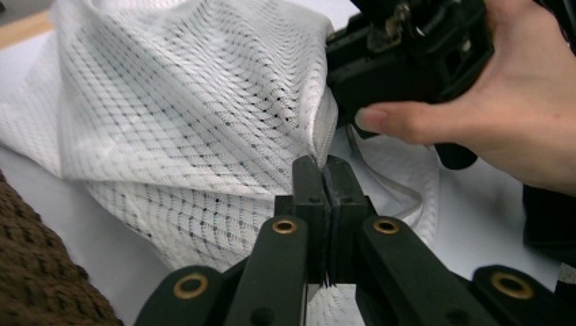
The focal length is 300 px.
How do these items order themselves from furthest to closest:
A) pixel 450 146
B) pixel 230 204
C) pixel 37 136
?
pixel 37 136, pixel 450 146, pixel 230 204

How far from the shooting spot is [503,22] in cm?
13.1

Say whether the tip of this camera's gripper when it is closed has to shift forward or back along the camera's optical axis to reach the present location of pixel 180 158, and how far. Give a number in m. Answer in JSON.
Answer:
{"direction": "forward", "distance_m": 0.029}

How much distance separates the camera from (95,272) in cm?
16.6

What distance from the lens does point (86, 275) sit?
162 mm

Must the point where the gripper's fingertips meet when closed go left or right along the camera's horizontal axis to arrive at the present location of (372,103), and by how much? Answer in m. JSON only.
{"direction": "right", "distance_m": 0.031}

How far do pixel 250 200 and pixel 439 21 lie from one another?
0.108 m

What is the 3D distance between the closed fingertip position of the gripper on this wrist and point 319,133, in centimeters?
1.9

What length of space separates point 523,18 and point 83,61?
0.733 ft

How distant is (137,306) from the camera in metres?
0.156

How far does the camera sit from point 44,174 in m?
0.206

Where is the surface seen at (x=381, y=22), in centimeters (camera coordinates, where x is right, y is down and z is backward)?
(4.1, -6.1, -12.7)

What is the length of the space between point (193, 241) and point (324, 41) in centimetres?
12.0

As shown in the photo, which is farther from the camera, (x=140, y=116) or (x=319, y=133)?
(x=140, y=116)

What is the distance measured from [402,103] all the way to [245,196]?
0.269 feet

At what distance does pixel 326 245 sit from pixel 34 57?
358 mm

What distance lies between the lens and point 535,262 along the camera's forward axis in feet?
0.567

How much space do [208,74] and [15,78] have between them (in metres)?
0.243

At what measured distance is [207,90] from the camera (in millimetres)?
140

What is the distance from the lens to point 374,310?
6.6cm

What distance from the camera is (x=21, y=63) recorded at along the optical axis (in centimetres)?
28.4

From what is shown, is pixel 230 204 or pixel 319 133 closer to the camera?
pixel 319 133

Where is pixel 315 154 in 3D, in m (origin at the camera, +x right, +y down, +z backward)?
(0.011, -0.003, -0.111)

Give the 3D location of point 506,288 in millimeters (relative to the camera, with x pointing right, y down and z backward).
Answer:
(41, 23, -54)

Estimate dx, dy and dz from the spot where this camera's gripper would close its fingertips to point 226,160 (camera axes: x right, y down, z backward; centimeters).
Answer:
(-3.9, -0.7, -2.4)

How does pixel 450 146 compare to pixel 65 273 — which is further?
pixel 450 146

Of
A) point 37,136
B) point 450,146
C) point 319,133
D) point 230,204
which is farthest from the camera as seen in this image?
point 37,136
